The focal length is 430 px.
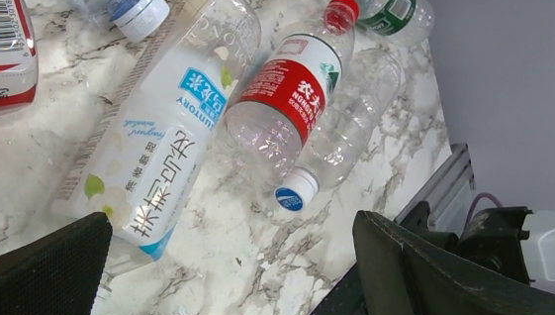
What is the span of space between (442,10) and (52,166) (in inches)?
26.28

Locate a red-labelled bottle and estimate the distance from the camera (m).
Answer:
[285,92], 0.315 m

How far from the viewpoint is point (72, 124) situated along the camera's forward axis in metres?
0.247

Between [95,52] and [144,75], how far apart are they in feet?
0.161

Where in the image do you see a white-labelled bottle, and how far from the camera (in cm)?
[163,147], 22.3 cm

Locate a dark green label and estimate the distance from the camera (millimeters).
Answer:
(397,10), 485 millimeters

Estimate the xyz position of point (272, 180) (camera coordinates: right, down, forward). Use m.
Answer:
(-0.004, 0.017, 0.305)

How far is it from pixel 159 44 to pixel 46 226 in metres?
0.123

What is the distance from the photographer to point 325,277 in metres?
0.434

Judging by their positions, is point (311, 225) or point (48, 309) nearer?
point (48, 309)

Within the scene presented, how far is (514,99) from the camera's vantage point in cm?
70.7

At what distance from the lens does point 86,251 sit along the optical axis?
0.123 m

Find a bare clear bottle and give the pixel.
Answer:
(347, 127)

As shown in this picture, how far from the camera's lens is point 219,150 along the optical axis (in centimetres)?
33.7

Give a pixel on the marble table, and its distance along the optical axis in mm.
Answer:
(264,281), 364 mm

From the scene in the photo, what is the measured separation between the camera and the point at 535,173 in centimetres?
73.1

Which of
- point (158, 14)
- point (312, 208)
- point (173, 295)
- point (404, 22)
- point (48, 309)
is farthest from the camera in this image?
point (404, 22)

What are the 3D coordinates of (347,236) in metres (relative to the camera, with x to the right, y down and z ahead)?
(0.076, 0.086, 0.472)

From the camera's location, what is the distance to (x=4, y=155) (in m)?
0.217

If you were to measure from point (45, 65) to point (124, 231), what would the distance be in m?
0.111

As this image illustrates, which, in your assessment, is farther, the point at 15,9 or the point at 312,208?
the point at 312,208

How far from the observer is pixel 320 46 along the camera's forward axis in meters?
0.352
